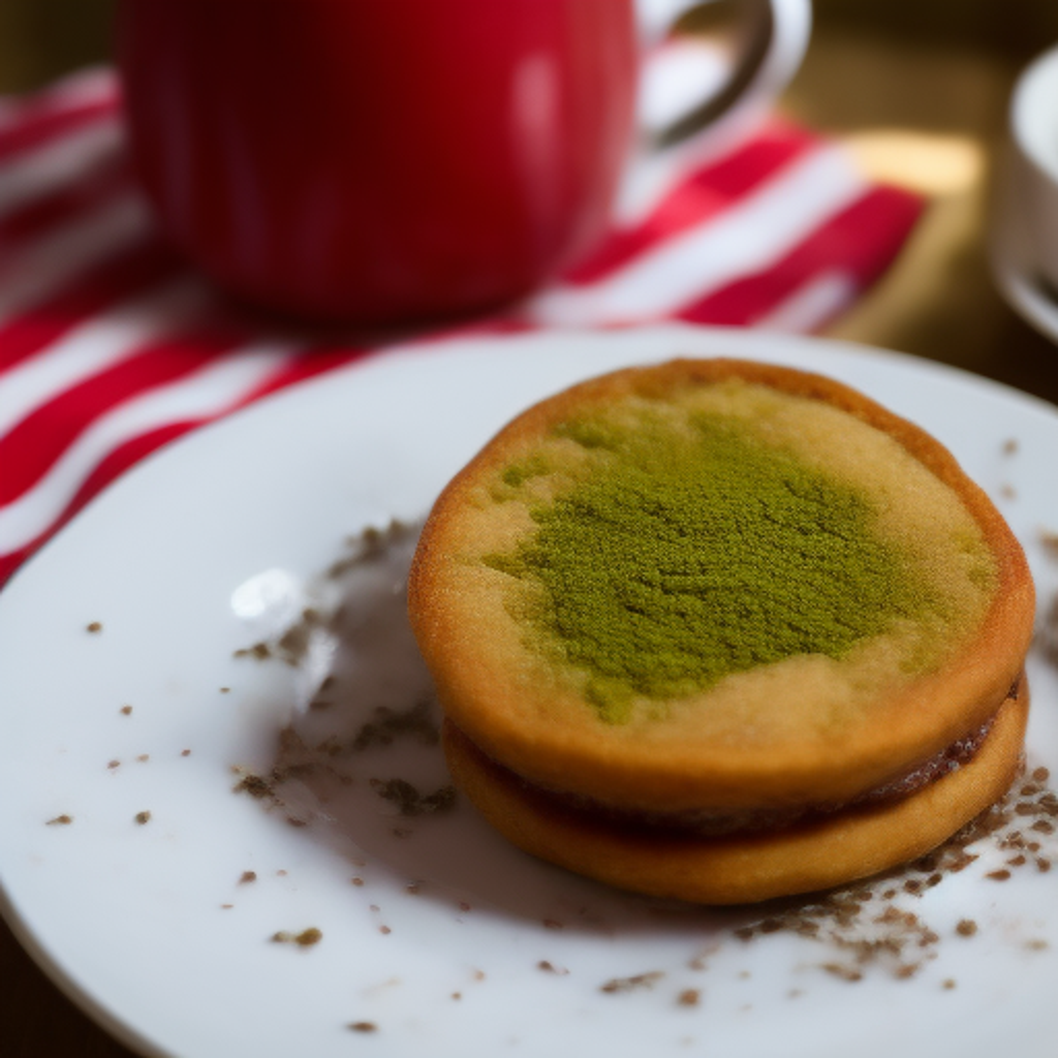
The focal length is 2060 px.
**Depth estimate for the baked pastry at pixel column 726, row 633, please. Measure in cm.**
Around 23.6 cm.

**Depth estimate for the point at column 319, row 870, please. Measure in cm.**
Around 23.1 cm.

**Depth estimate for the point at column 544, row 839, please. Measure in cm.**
Around 23.3 cm.

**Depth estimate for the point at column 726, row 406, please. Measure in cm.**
Around 27.7 cm.

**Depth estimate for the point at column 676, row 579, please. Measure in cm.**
Around 24.2 cm.

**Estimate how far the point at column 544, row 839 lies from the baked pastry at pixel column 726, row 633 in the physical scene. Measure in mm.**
I get 31 mm.

